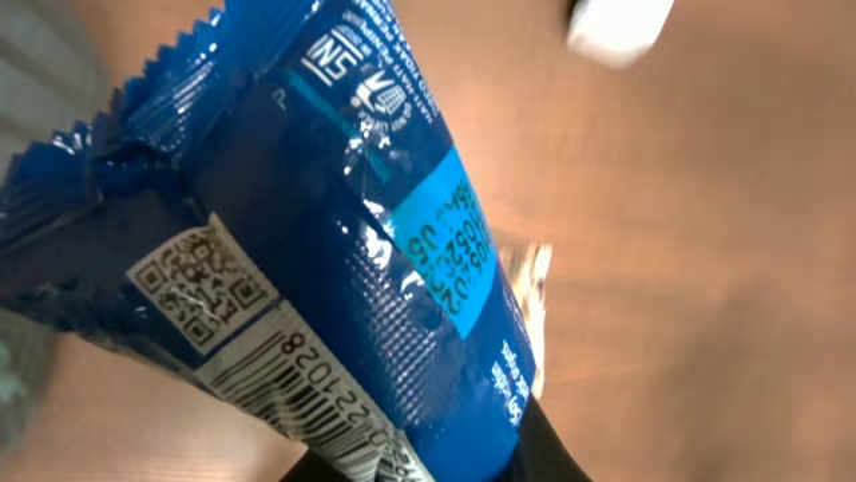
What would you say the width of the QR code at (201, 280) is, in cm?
1.3 cm.
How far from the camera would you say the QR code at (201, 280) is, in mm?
53 mm.
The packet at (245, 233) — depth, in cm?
5.3 cm.
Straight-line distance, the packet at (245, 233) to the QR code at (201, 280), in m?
0.008 m.
